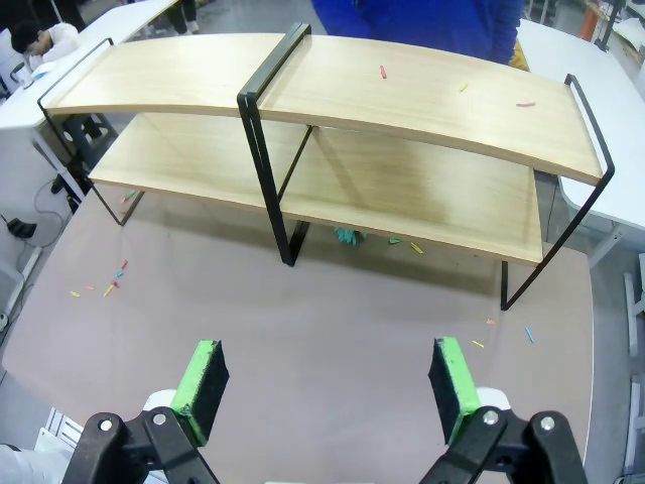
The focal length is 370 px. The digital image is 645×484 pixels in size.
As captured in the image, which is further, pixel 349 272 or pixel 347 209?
pixel 349 272

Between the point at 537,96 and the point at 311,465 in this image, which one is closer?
the point at 537,96

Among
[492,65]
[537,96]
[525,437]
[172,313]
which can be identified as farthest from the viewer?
[172,313]

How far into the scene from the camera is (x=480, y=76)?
400mm

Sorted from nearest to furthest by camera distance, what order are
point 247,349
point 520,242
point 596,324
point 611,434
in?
point 520,242 → point 247,349 → point 611,434 → point 596,324

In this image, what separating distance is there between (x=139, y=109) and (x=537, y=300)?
72.3 cm

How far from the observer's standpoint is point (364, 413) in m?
0.519

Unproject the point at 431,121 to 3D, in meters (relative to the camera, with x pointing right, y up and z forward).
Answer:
(0.114, 0.133, 0.353)

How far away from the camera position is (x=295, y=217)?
52.7 centimetres

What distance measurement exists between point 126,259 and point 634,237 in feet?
7.728

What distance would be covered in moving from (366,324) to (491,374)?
0.230m

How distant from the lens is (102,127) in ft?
7.441

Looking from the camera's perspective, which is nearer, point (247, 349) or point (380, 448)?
point (380, 448)

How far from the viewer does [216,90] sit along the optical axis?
0.405 metres

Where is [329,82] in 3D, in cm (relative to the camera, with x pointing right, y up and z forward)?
(0.7, 19.5, 39.6)

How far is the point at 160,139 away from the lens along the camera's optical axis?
640mm

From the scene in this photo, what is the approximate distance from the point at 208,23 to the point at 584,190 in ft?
12.279

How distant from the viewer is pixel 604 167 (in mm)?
305

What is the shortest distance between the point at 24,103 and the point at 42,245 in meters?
0.953

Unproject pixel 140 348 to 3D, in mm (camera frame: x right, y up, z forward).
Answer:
(-332, -181, 588)

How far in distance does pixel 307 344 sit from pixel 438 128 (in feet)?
1.291

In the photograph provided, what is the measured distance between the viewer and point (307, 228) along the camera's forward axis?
2.316 ft

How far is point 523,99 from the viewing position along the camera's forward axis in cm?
37.7
